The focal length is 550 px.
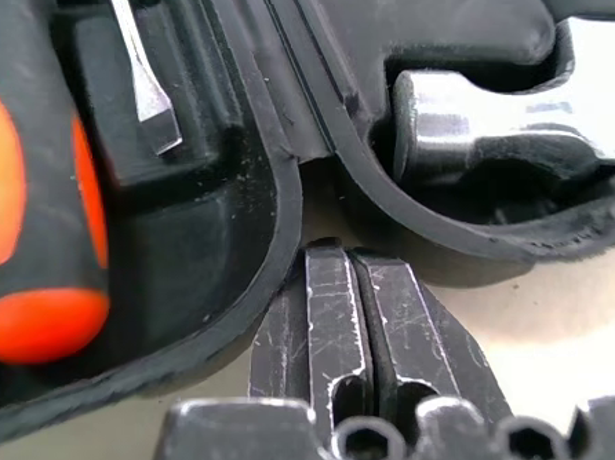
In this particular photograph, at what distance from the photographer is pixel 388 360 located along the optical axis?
0.211 feet

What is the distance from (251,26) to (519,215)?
2.69 inches

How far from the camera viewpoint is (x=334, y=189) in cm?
10.5

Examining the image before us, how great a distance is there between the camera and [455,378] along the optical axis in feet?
0.20

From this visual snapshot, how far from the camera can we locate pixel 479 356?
0.218 ft

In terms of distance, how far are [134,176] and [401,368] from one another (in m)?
0.07

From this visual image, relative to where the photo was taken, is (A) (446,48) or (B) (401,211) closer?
(B) (401,211)

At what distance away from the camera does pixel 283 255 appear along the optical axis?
0.276 feet

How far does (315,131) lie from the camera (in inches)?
3.76

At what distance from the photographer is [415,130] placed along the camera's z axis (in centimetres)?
10.4

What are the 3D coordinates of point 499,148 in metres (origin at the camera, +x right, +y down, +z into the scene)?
(0.037, -0.016, 0.103)

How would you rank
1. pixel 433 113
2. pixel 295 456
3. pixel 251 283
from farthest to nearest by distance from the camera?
1. pixel 433 113
2. pixel 251 283
3. pixel 295 456

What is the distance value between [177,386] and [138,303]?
0.02 metres

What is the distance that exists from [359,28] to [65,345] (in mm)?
79

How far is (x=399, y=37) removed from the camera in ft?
0.36

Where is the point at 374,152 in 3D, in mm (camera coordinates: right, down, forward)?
(13, -15, 103)

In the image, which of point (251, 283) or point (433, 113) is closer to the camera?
point (251, 283)

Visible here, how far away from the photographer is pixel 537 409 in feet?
0.35

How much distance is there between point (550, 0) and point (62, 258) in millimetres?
114

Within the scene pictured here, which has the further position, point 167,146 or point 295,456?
point 167,146

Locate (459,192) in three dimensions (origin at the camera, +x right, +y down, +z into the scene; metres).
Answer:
(0.032, -0.008, 0.113)

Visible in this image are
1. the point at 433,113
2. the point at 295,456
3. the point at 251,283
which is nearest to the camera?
the point at 295,456

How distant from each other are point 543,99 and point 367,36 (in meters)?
0.04
